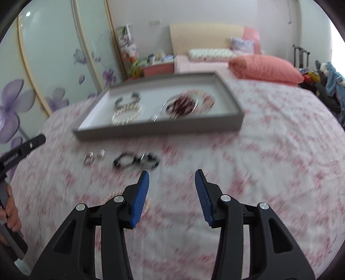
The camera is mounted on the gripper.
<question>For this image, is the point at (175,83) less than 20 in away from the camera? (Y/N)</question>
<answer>Y</answer>
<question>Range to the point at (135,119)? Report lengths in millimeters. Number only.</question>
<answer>261</answer>
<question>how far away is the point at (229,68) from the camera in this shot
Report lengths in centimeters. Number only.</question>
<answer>121.2</answer>
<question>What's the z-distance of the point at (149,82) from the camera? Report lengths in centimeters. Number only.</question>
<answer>34.9</answer>
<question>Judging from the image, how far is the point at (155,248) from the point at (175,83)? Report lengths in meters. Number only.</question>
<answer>0.359</answer>
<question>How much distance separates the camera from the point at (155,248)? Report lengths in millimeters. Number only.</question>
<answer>104</answer>
